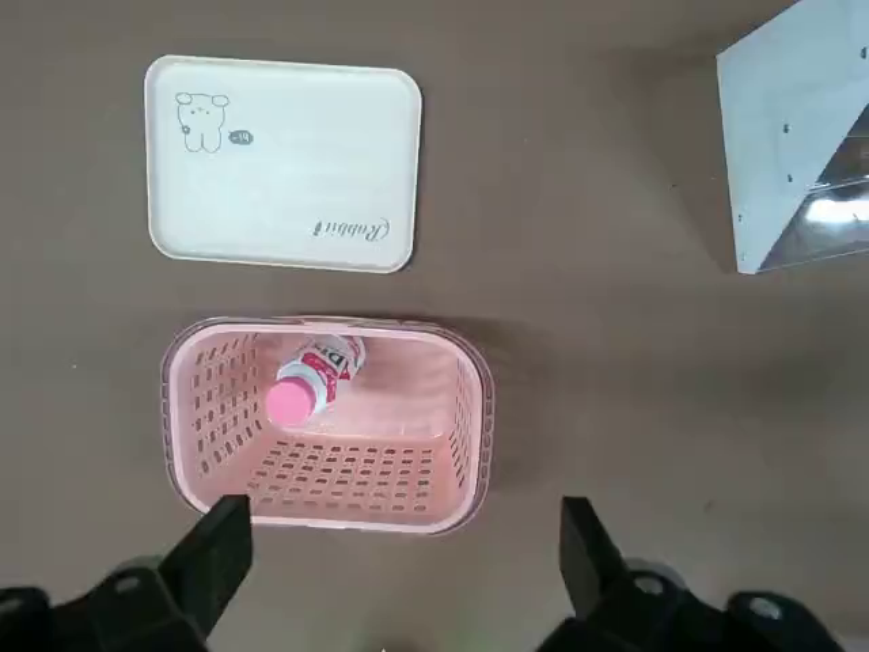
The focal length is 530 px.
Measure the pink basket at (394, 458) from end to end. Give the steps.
True size ≈ 29.9 cm
Edge pixels: (163, 413), (492, 432)
Size in the image = √((492 − 163)² + (432 − 413)²) = 330 px
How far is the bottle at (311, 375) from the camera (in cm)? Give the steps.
True size ≈ 5.3 cm
Edge pixels: (293, 357), (335, 399)
Size in the image = √((335 − 293)² + (399 − 357)²) = 59 px
Distance from the camera = focal length × true size / size in the image = 530 × 5.3 / 59 = 47.6 cm
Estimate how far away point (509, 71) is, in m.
0.571
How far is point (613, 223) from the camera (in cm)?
59.8
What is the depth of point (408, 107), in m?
0.579
